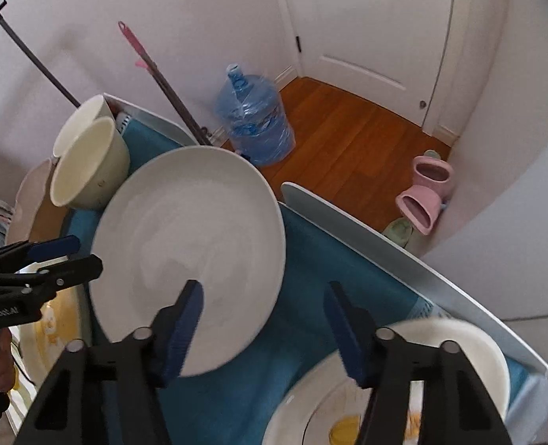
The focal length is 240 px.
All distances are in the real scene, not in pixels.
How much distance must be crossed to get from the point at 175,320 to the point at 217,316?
59 millimetres

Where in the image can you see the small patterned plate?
(345, 425)

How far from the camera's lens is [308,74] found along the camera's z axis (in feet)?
3.377

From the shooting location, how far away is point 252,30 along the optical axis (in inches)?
27.95

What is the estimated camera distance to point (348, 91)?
0.974 m

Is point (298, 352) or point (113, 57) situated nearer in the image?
point (298, 352)

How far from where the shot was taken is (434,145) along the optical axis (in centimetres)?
80.3

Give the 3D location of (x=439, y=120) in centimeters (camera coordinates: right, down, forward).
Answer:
(68.2, -41.0, 75.3)

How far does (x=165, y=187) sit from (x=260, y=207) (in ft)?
0.266

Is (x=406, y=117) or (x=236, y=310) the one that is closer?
(x=236, y=310)

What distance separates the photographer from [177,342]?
0.243 ft

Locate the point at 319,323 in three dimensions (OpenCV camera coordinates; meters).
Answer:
(0.026, 0.058, 0.129)

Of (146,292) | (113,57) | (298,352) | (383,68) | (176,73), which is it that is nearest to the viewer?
(298,352)

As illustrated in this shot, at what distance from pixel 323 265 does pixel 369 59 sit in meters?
0.962

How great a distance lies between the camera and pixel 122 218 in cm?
16.4

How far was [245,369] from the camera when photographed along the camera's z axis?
0.415ft

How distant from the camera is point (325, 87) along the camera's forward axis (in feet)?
3.297

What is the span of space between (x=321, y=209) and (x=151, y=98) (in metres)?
0.744
